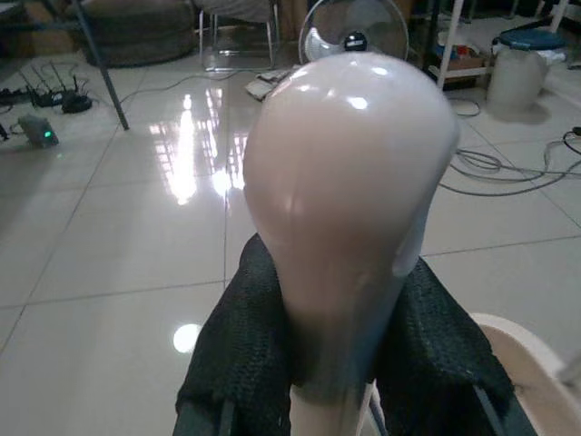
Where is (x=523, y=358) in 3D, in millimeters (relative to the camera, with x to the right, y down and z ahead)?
(241, 147, 389)

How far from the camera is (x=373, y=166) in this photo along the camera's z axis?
0.067 m

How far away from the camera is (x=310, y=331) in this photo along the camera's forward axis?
0.062 metres

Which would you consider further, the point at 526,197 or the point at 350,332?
the point at 526,197

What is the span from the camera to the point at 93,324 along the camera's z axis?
871 mm

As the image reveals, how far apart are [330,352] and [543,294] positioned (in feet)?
3.330

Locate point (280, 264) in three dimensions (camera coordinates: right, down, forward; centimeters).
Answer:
(-0.2, 0.7, 6.1)

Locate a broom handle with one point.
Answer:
(349, 183)

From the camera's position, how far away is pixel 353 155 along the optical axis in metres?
0.067

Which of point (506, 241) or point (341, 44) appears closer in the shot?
point (506, 241)

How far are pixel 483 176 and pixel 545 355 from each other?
99.1 cm

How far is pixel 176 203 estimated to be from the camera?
1.213 m

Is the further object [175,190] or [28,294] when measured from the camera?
[175,190]

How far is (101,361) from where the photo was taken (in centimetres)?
80.5

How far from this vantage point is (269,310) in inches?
2.57

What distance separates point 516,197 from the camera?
3.791 feet

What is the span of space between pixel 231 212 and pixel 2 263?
0.652 m

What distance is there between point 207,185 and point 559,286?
1.054 meters
